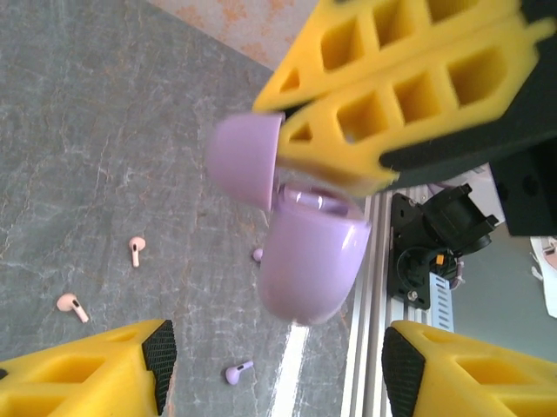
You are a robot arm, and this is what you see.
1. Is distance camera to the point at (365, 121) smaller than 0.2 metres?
Yes.
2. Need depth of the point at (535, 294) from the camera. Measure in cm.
Approximately 62.3 centimetres.
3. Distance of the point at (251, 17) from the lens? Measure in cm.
Approximately 64.5 centimetres.
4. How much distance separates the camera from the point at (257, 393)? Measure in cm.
Approximately 35.2 centimetres.
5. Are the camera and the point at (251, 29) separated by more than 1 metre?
No.
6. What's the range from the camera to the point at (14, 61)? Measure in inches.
Approximately 17.1 inches.
